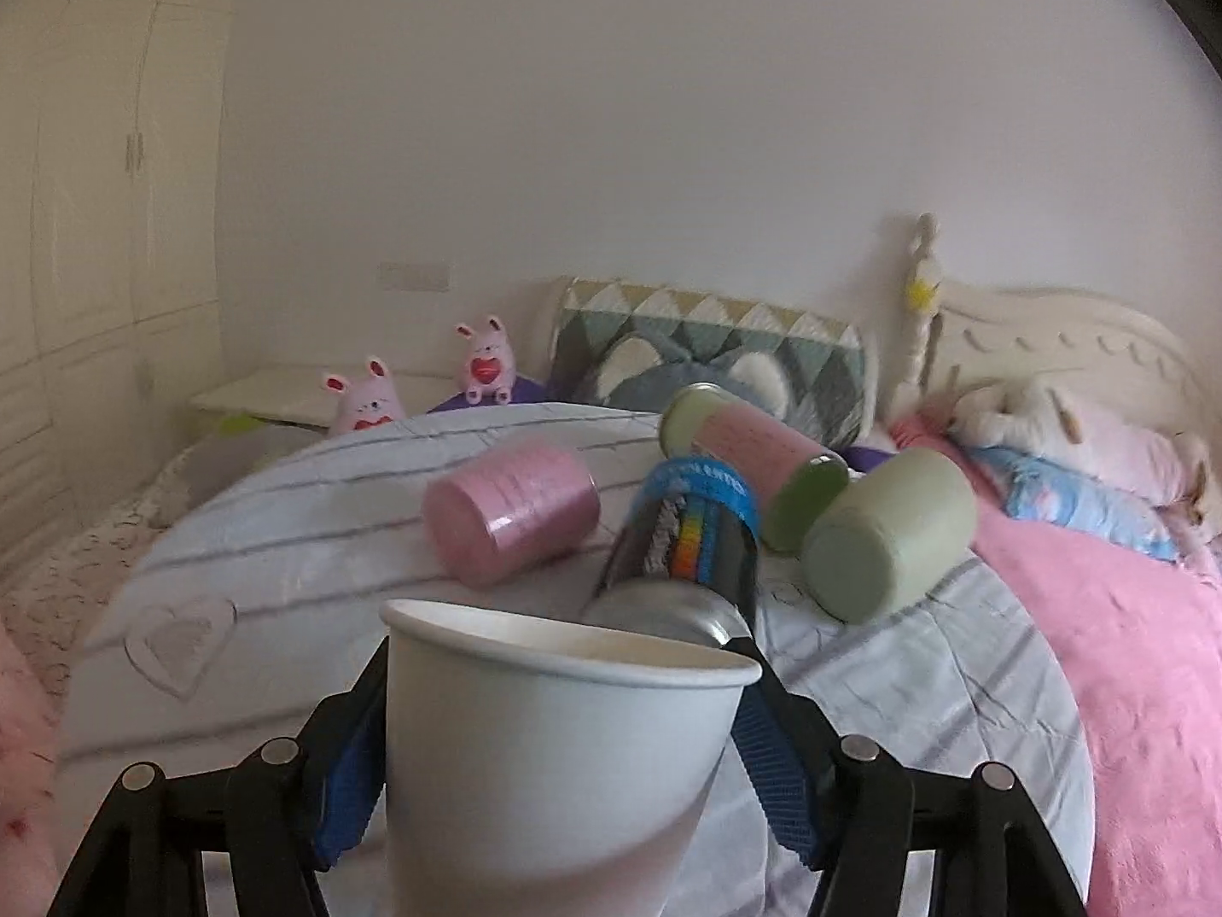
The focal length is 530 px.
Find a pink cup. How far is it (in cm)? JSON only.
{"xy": [512, 512], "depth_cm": 23.3}
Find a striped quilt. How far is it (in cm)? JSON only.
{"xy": [301, 541], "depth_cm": 26.9}
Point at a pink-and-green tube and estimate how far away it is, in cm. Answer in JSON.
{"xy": [753, 447], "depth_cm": 29.2}
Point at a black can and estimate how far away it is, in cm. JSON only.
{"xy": [686, 558], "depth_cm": 17.6}
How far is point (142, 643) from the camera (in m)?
0.181
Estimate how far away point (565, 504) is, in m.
0.250
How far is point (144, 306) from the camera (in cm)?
128.7
